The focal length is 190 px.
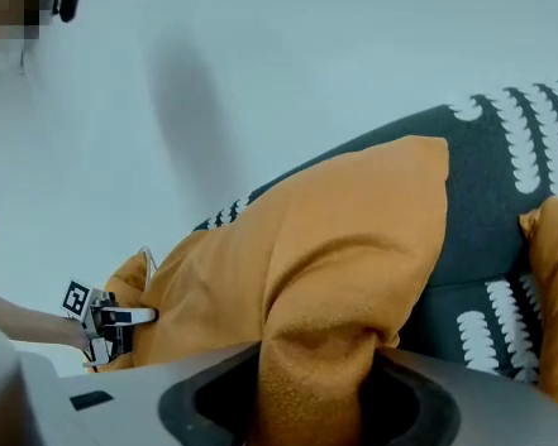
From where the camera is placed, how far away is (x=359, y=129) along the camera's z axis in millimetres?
308

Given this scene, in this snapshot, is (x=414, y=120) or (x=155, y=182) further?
(x=155, y=182)

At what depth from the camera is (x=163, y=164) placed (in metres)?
0.57

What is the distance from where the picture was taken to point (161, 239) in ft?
2.66

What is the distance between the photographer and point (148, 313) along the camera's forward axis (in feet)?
0.85

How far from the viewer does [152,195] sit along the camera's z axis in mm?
671

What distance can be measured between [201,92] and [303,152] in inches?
11.06

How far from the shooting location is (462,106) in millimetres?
187

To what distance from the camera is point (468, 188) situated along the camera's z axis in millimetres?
199

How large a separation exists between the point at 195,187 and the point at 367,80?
50.0 centimetres

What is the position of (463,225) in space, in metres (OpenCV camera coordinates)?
(0.280, -0.004, 0.214)

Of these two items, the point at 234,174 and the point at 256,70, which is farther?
the point at 234,174

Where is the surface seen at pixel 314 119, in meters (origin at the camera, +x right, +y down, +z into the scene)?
(0.061, -0.195, 0.336)

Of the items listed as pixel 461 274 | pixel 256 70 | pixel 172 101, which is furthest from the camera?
pixel 172 101

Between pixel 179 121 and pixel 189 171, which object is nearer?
pixel 179 121

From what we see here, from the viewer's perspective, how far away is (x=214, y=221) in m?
0.52

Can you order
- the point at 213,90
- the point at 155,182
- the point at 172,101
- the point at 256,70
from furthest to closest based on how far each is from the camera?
the point at 155,182 > the point at 172,101 > the point at 213,90 > the point at 256,70

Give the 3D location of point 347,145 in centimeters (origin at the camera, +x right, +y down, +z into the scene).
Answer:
(11.5, -13.8, 31.3)

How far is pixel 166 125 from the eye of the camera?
490 millimetres

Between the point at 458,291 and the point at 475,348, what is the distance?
0.12m

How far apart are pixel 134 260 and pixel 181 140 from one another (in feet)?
1.61

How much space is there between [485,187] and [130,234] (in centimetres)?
137.2

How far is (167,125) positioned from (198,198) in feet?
0.75
